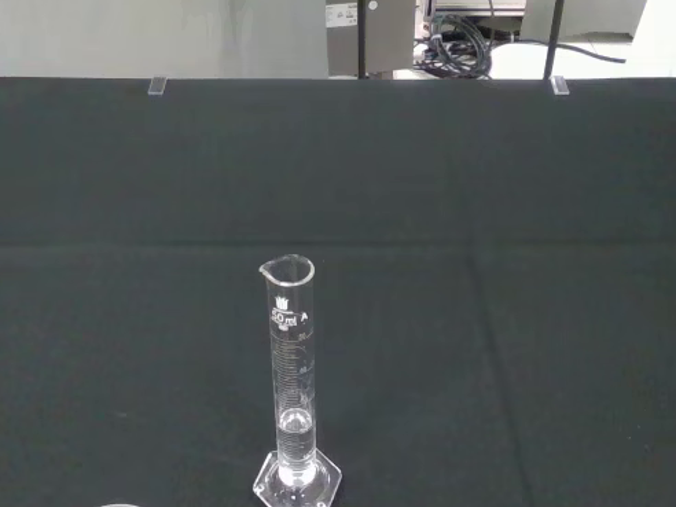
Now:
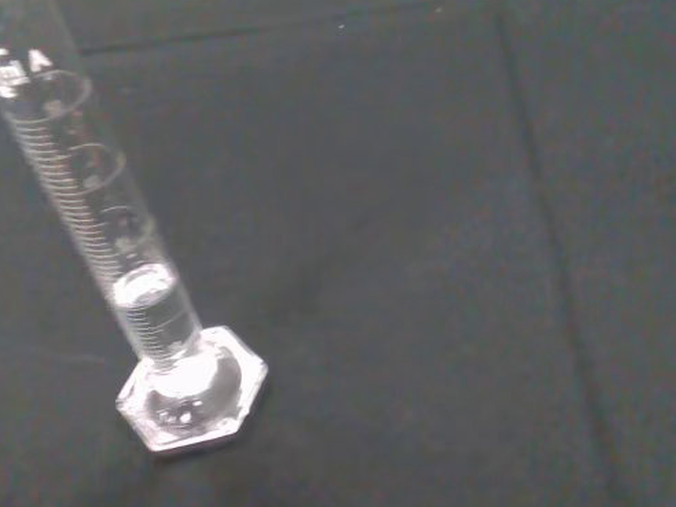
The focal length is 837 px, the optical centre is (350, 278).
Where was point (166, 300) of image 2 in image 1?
[309, 431]
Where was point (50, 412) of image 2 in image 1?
[207, 491]
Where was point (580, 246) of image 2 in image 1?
[525, 416]
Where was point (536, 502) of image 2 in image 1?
out of view
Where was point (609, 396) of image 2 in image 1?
[541, 506]
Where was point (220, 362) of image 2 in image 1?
[319, 468]
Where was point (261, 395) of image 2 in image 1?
[339, 490]
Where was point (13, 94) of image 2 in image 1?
[286, 329]
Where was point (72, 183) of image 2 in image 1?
[294, 369]
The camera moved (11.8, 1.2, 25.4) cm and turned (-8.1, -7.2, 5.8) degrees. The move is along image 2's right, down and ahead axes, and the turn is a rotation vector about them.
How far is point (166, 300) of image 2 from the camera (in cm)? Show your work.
In image 1: (309, 431)
Lens distortion: small
Without the rotation = (309, 431) rotated by (8.1, 7.2, -5.8) degrees = (424, 309)
Parallax in x = 424 - 166 = 258 px
Pixels from centre = 424 - 350 = 74 px
Depth = (focal length * move right - pixels from centre * move ahead) / parallax = (837 * 11.8 - 74 * 25.4) / 258 = (9876.6 - 1879.6) / 258 = 7997 / 258 = 31.0 cm
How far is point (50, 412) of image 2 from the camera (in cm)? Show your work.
In image 1: (207, 491)
Lens distortion: small
Without the rotation = (207, 491) rotated by (8.1, 7.2, -5.8) degrees = (331, 374)
Parallax in x = 331 - 50 = 281 px
Pixels from centre = 331 - 350 = -19 px
Depth = (focal length * move right - pixels from centre * move ahead) / parallax = (837 * 11.8 - (-19) * 25.4) / 281 = (9876.6 - (-482.6)) / 281 = 10359.2 / 281 = 36.9 cm
